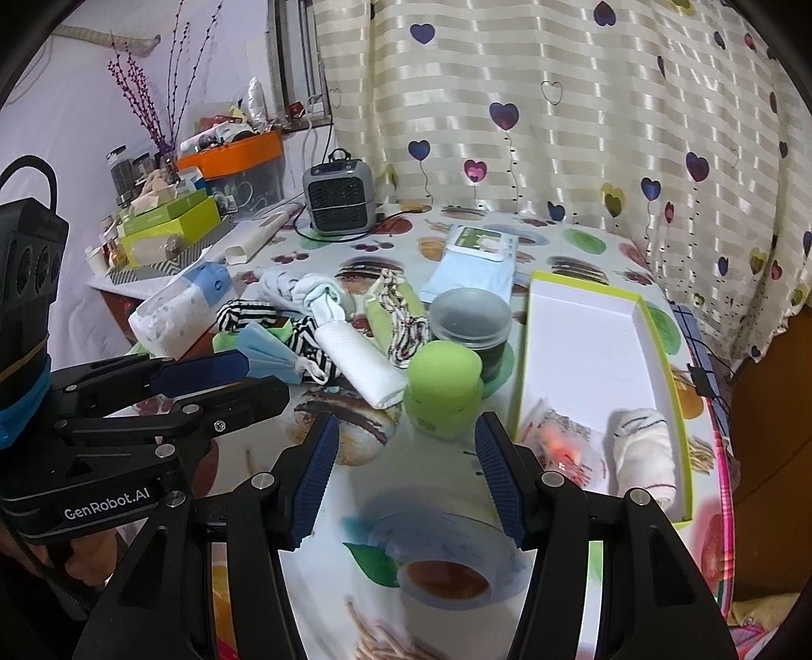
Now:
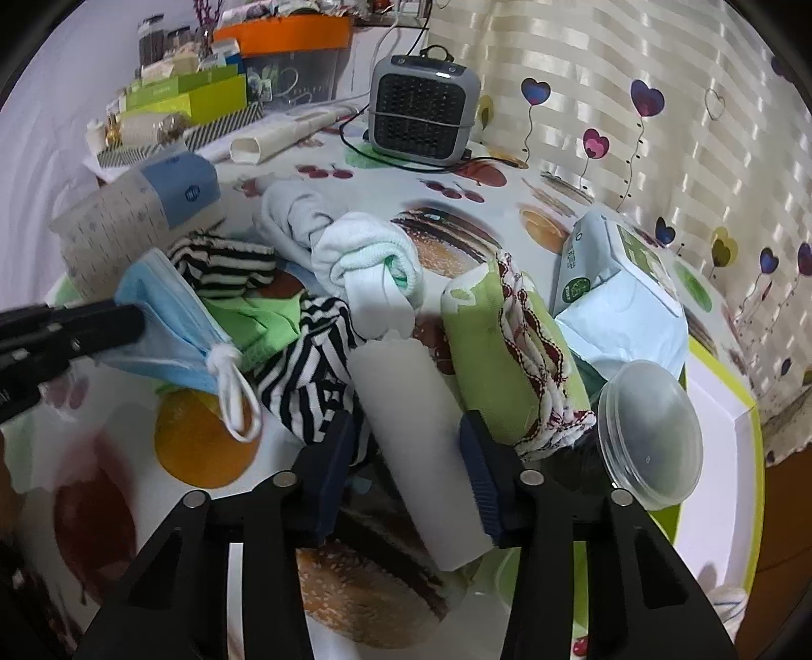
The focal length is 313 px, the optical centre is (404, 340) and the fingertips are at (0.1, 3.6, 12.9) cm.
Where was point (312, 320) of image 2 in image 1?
[298, 328]
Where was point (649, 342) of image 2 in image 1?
[478, 282]
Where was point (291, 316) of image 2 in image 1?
[287, 328]
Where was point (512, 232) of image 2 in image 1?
[411, 258]
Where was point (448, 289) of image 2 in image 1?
[365, 298]
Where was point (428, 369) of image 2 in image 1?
[352, 332]
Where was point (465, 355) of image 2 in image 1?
[375, 326]
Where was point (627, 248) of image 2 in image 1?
[459, 239]
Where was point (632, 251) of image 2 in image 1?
[464, 239]
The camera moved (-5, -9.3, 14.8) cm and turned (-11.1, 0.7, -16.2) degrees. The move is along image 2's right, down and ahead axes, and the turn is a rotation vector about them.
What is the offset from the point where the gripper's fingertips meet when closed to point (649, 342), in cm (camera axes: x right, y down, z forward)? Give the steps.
Same point in image 1: (478, 282)
Lens distortion: too large to triangulate
Depth ~ 13.9 cm
Right of the camera ~ 14.1 cm
Down from the camera ~ 0.1 cm
From the fingertips = (right, down, depth) - fingertips = (14.1, 0.1, 13.9) - (0.1, 3.6, 12.9) = (14.0, -3.5, 1.0) cm
If I closed now, would that point be between the fingertips? no
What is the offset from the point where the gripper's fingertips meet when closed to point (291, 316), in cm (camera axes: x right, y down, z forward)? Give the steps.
Same point in image 1: (287, 328)
Lens distortion: small
With the camera's turn undone = (287, 328) rotated by (11.1, -0.7, 16.2) degrees = (295, 232)
Shift in y = 232 - 316 = -84 px
Pixels from centre = 232 - 340 = -108 px
Depth = (focal length * move down - pixels from centre * move ahead) / shift = (313 * (-9.3) - (-108) * 14.8) / (-84) = (-2910.9 - (-1598.4)) / (-84) = -1312.5 / (-84) = 15.6 cm
Right of the camera ~ -5.9 cm
Down from the camera ~ -1.3 cm
From the fingertips = (right, down, depth) - fingertips = (-5.9, -1.3, 15.6) - (0.1, 3.6, 12.9) = (-6.0, -4.9, 2.7) cm
If I closed now, would that point be between the fingertips? no
